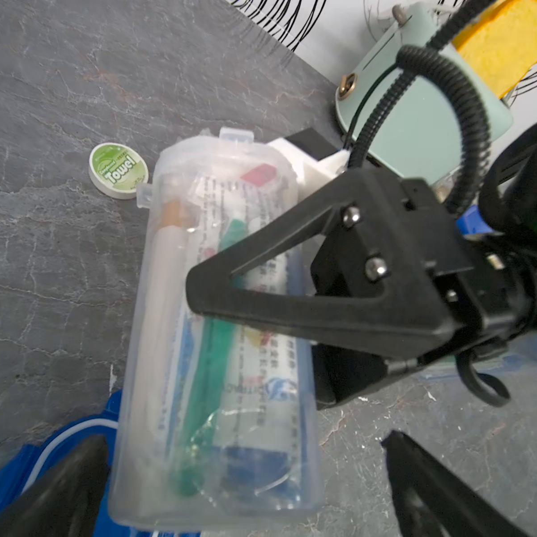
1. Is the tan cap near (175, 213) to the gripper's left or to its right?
left
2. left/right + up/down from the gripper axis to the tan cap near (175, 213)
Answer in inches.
1.1 in to the left; 2.1 in up
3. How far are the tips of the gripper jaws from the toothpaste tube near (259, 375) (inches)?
0.8 in
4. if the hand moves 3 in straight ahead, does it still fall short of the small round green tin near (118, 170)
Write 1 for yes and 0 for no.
1
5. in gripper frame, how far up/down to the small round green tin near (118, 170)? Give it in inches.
1.8 in up
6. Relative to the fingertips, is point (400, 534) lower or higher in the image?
lower
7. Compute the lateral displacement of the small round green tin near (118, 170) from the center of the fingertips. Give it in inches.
4.0 in to the left
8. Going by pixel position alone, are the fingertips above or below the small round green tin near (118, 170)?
below
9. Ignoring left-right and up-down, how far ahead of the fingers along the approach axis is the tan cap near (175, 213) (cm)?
5.9 cm
